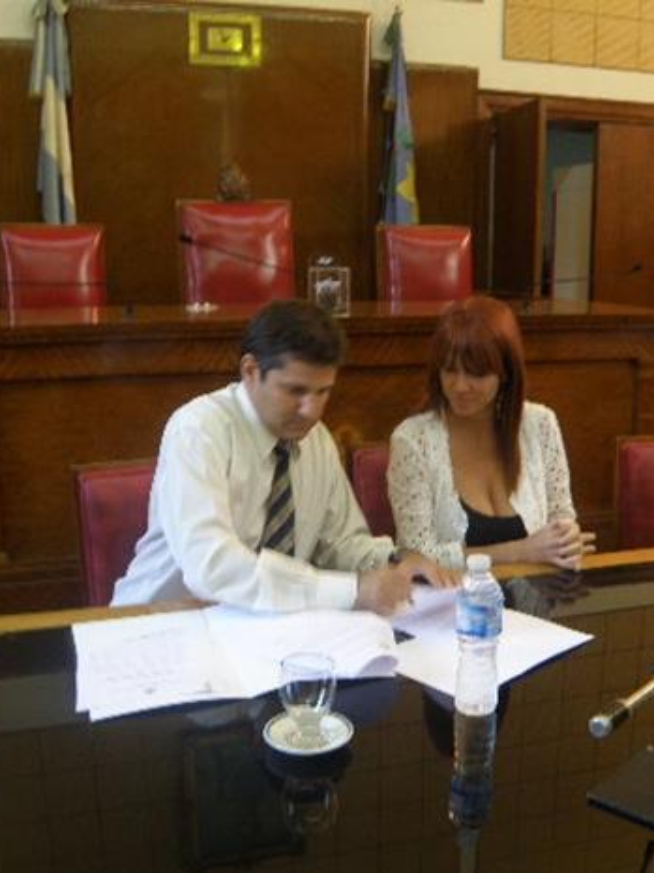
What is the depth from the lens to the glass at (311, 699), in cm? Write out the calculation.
Edges: (310, 652), (303, 746)
Real size across the view ~ 12.2 cm
Size in the image = sqrt((310 - 303)**2 + (746 - 652)**2) = 94 px
Focal length ~ 940 px
Depth = focal length * real size / size in the image = 940 * 12.2 / 94 = 122.0 cm
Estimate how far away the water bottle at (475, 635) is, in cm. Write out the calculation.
Edges: (481, 553), (478, 717)
Real size across the view ~ 21.9 cm
Size in the image = sqrt((481 - 478)**2 + (717 - 553)**2) = 164 px
Depth = focal length * real size / size in the image = 940 * 21.9 / 164 = 125.5 cm
